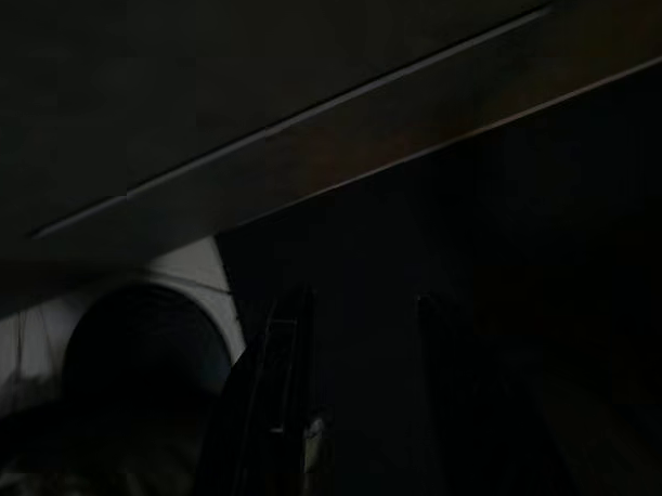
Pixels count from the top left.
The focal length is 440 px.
(1) At what distance from the camera does pixel (195, 11) appear?
Solution: Pixel (195, 11) sits about 18.8 cm away.
(2) Depth of pixel (351, 99) from the viewer?
Solution: Pixel (351, 99) sits about 32.7 cm away.
(3) Which of these is closer to the viewer: pixel (140, 178) or pixel (200, 320)?
Solution: Pixel (140, 178) is nearer.
(4) How distant is pixel (155, 154) from pixel (200, 320)?
Solution: Estimated: 47.3 cm.
(5) I'd like the distance from the camera to pixel (155, 154).
Solution: About 30.9 cm.
(6) Based on this photo, what's the distance between pixel (195, 11) and pixel (140, 178)?
Solution: I'd say 18.3 cm.
(7) Quick one: pixel (56, 10) nearer the lens than pixel (376, 152)?
Solution: Yes
(8) how far pixel (351, 99) from pixel (56, 10)
Solution: Somewhere around 20.2 cm.
